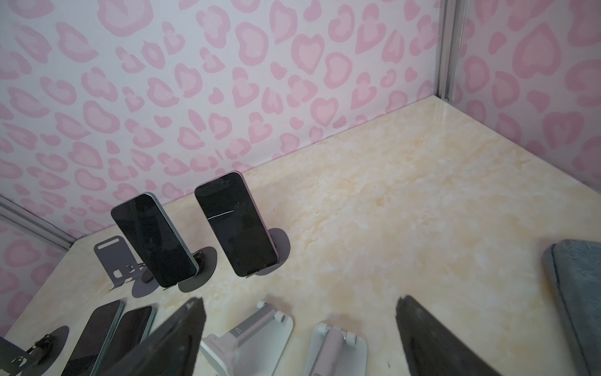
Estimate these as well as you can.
**quick one: does the dark round-based phone stand at (205, 256) move right or left to get to the white stand at (351, 364)?
A) left B) right**
B) right

**is the purple-edged phone at (224, 197) right of your jaws?
A) Yes B) No**
B) No

**To be placed on the dark round-based phone stand at (205, 256), does the purple-edged phone at (224, 197) have to go down or up in the frame?
A) up B) down**
B) down

**In the image, is the purple-edged phone at (224, 197) down or up with respect to the white stand at (351, 364)?
A) down B) up**
B) up

